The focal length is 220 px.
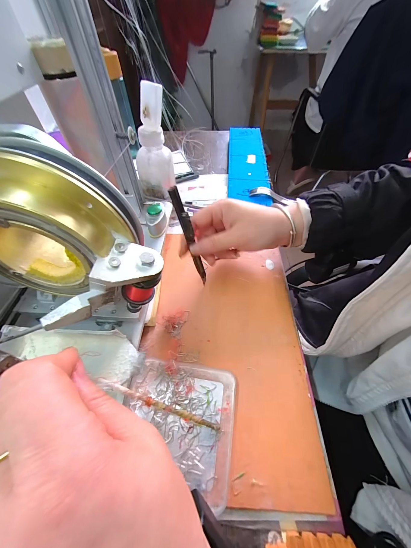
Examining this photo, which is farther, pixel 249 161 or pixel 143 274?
pixel 249 161

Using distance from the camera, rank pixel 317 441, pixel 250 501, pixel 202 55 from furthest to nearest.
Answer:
pixel 202 55, pixel 317 441, pixel 250 501

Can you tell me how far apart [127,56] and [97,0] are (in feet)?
0.254

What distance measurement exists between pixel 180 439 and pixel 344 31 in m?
1.402

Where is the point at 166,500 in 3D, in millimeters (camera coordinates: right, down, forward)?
(-16, 89, 86)

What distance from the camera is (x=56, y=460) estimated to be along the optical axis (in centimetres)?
7.1

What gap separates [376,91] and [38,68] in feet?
3.629

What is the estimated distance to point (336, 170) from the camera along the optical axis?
3.745ft

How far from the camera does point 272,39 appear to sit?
1.053 m

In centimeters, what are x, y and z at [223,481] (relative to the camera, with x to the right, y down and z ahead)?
(1.5, 17.4, 18.3)

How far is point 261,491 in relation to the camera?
180 mm

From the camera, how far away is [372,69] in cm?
76.9

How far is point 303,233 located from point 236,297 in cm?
11.7

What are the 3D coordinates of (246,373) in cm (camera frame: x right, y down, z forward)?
(4.4, 10.8, 23.7)

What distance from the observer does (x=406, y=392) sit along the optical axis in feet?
0.610

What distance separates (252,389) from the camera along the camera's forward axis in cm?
22.6

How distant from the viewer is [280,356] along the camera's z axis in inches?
9.75

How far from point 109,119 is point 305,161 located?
1.455 meters

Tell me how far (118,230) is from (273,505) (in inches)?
9.74

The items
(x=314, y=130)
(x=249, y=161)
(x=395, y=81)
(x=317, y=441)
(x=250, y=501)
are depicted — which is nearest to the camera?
(x=250, y=501)

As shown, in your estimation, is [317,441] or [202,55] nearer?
[317,441]

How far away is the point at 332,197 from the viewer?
10.34 inches

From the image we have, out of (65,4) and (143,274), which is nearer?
(143,274)
